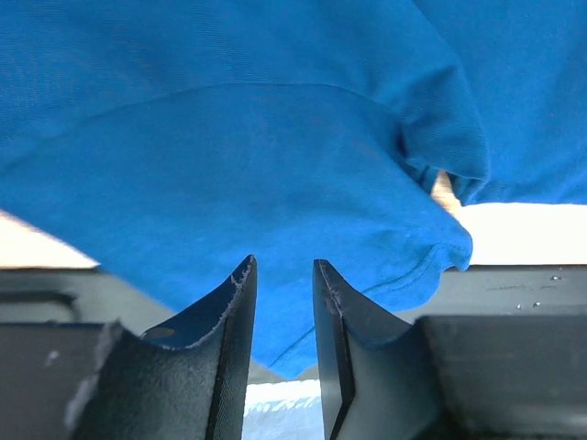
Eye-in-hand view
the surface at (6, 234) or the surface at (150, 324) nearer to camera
surface at (6, 234)
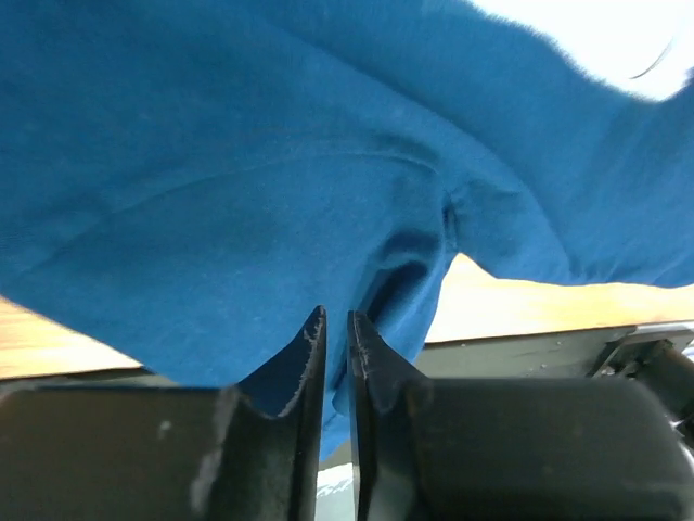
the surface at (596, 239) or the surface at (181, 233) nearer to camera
surface at (181, 233)
